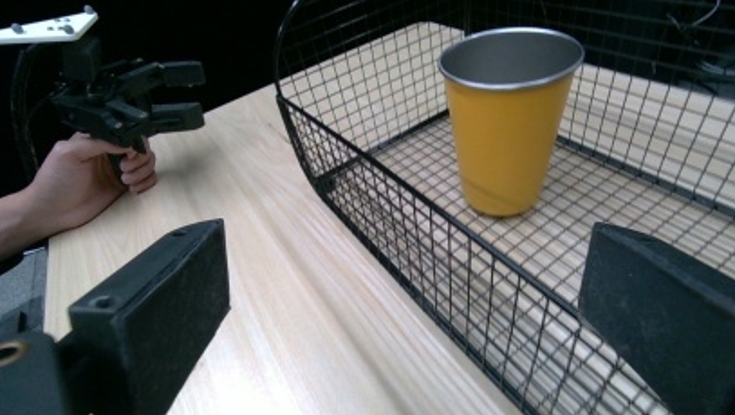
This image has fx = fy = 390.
The distance between the lens and the cup located at (508, 125) is 23.2cm.
From the camera's viewpoint, the closer of the surface at (29, 307) and the surface at (224, 217) is the surface at (224, 217).
The nearer to the camera, of the surface at (419, 177) and the surface at (374, 403), is the surface at (374, 403).
